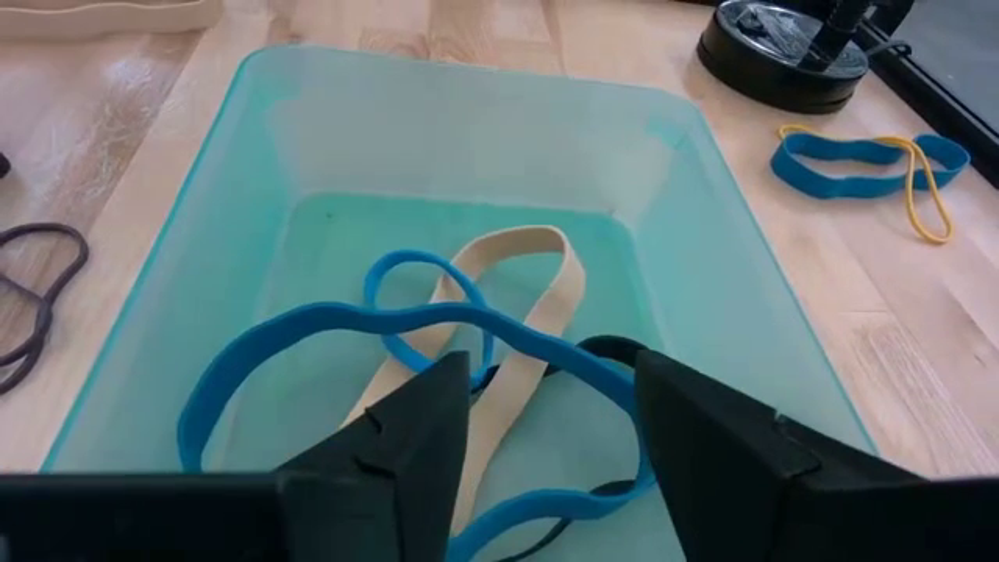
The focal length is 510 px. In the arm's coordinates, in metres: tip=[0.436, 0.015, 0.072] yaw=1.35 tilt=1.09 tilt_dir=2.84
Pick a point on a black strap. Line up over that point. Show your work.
Black strap: at (25, 353)
Where the gripper would land: (501, 494)
Offset right in the picture ≈ -0.165 m
Offset up in the picture ≈ 0.038 m
Picture right, in the arm's axes = (cos(yaw), sin(yaw)) = (cos(1.35), sin(1.35)) = (0.219, 0.976)
Picture up, in the arm's axes = (-sin(yaw), cos(yaw)) = (-0.976, 0.219)
Move = offset right × picture right + offset up × picture up = -0.165 × (0.219, 0.976) + 0.038 × (-0.976, 0.219) = (-0.073, -0.153) m
Target = tip + move = (0.436, 0.015) + (-0.073, -0.153) = (0.363, -0.138) m
Length of the move = √((-0.073)² + (-0.153)²) = 0.170 m
Lined up before the move (within 0.02 m)? 0.170 ≥ 0.02, so no
